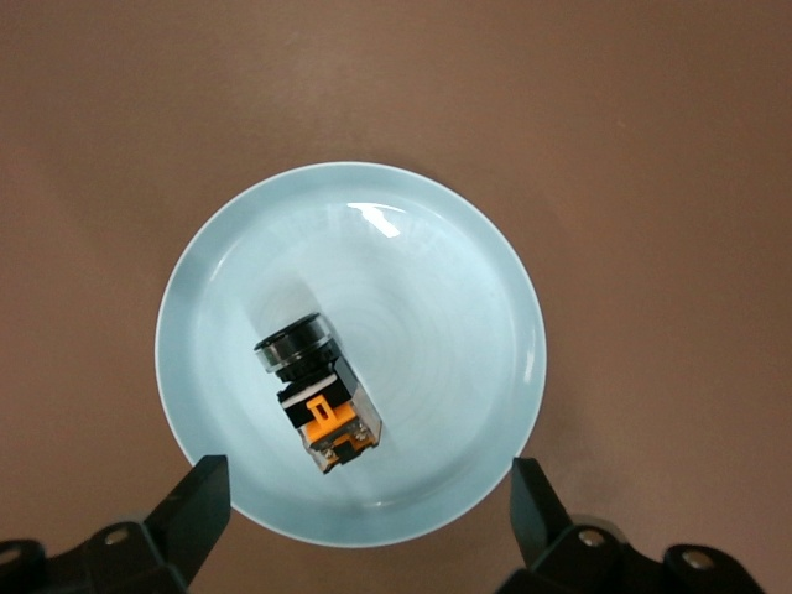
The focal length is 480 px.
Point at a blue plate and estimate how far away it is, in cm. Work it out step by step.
Location: (425, 293)
Edges: (218, 213), (485, 494)
Size in the image = sqrt((485 - 218)**2 + (494 - 213)**2) = 388 px
Real size ~ 18.6 cm
Distance from the camera = focal length * real size / size in the image = 480 * 18.6 / 388 = 23.0 cm
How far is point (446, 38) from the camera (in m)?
0.233
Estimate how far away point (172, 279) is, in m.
0.224
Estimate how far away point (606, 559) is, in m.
0.097
